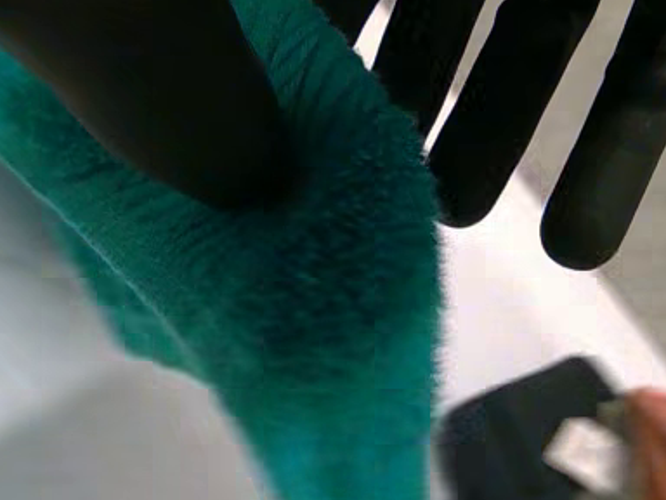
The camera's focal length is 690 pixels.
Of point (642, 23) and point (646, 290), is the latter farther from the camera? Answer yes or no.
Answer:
Yes
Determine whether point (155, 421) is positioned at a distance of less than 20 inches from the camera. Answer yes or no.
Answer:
Yes
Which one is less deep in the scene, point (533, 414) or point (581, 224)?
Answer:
Point (581, 224)
